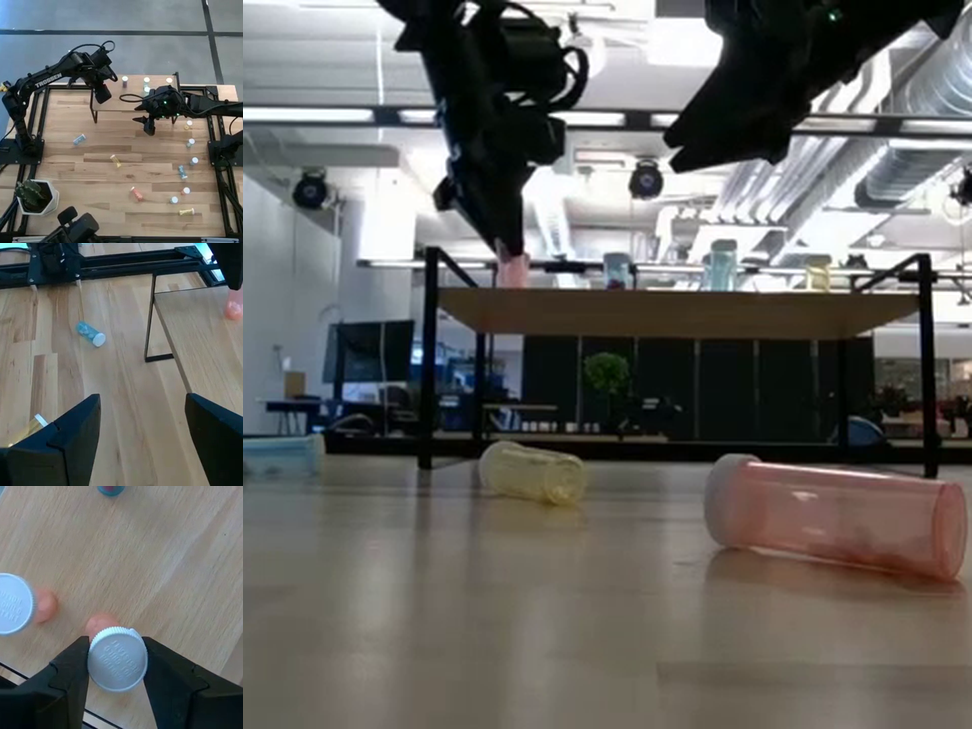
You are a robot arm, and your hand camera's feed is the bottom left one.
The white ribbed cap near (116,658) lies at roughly 8.7 centimetres from the camera.
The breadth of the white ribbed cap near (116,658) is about 2.5 centimetres.
